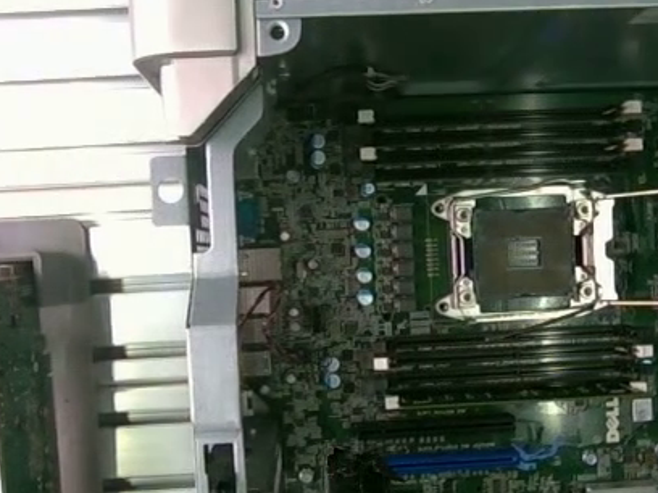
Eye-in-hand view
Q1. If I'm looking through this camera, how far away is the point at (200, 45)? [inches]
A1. Its depth is about 8.3 in.

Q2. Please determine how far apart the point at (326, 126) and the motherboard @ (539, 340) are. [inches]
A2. I'd say 6.8 in.

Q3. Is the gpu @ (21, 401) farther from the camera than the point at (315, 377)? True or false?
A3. False.

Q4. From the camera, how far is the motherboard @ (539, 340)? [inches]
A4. Somewhere near 14.2 in.

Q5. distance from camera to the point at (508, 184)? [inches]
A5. That's 14.3 in.

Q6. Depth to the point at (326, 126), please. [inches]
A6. The camera is 14.2 in from the point at (326, 126).

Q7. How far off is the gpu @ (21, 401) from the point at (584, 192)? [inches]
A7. Around 12.6 in, point to point.

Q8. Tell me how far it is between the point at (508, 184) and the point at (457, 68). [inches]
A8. They're about 3.2 in apart.

